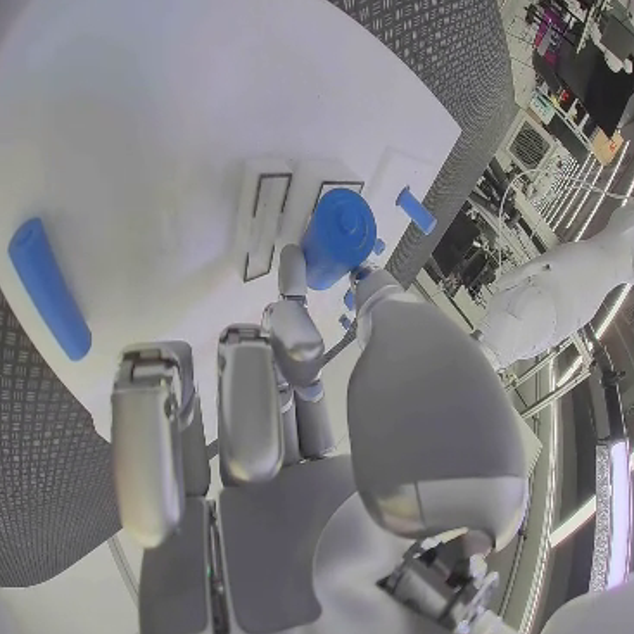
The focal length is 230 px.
Measured from the camera, the short peg near 415,213 is 207 mm away.
The camera's distance to the board near 270,225 comes out to 119 mm.
Measured in 3D, the distance from the spot at 140,242 to the board near 270,225 is 64 mm.
As the crow flies, the short peg near 415,213 to the spot at 391,137 is 73 mm.
